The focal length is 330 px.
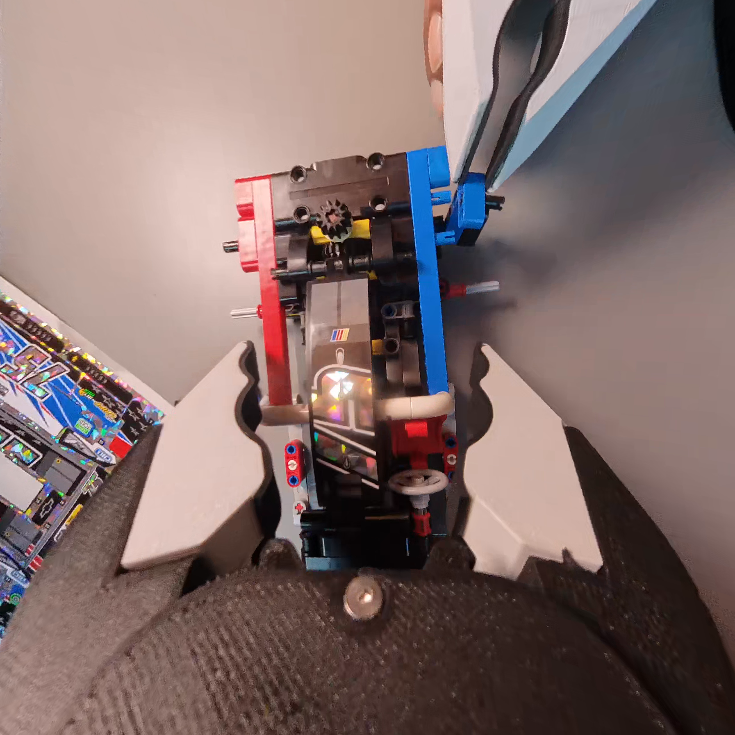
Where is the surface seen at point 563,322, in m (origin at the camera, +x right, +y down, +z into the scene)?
(0.099, -0.023, 0.168)

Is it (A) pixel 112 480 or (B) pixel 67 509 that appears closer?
(A) pixel 112 480

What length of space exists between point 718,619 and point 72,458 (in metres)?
0.367

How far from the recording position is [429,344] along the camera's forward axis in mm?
131

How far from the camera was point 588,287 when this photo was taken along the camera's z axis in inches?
6.51

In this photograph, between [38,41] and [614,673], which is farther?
[38,41]

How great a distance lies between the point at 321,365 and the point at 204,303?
0.388 feet

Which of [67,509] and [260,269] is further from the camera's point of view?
[67,509]

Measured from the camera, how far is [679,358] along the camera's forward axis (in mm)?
160

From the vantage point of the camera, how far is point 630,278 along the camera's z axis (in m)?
0.162

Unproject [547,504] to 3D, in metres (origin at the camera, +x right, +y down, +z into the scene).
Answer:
(0.037, 0.028, 0.068)

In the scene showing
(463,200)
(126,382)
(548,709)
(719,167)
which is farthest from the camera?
(126,382)

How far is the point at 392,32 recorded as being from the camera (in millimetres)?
175

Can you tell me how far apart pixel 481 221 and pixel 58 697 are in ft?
0.492

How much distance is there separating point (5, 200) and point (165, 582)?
0.953ft

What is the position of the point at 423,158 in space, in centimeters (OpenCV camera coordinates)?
(2.2, -8.1, 12.9)

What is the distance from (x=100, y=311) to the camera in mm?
205

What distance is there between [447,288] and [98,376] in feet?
0.706

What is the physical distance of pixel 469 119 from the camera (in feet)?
0.360

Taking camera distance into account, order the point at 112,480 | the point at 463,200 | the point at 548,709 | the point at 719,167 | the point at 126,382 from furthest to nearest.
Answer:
the point at 126,382, the point at 719,167, the point at 463,200, the point at 112,480, the point at 548,709

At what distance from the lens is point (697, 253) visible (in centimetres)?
15.8

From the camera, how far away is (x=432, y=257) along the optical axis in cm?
13.0

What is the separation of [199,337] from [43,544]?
0.170m
